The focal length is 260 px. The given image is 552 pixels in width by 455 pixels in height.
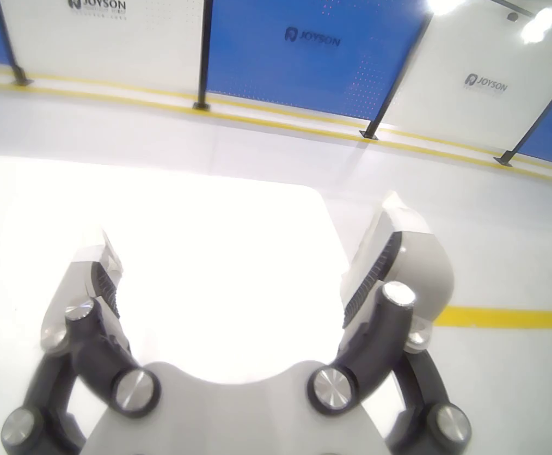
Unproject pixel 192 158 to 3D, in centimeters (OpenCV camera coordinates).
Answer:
(-51.1, -42.4, 153.8)

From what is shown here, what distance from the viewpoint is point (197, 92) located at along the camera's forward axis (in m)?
1.91

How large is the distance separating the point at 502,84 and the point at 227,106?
2.14 m

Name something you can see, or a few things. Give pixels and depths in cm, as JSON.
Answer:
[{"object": "table", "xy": [224, 241], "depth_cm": 36.0}]

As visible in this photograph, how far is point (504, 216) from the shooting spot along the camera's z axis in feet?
6.29

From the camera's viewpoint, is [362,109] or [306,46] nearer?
[306,46]

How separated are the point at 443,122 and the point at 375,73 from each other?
786mm

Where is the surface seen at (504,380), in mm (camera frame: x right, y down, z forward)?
(910, 609, 1095)

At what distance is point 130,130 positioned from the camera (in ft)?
5.15

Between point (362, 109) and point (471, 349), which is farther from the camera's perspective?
point (362, 109)

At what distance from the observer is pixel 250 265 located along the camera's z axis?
34.4cm

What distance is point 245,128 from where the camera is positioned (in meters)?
1.89

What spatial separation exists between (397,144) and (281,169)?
120.6cm

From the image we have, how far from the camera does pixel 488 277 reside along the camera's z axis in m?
1.47

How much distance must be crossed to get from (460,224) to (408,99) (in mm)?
1066

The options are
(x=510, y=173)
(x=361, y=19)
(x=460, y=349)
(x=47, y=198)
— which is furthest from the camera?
(x=510, y=173)

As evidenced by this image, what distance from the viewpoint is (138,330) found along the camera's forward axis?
25.5 cm

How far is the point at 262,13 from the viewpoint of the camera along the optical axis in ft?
5.23
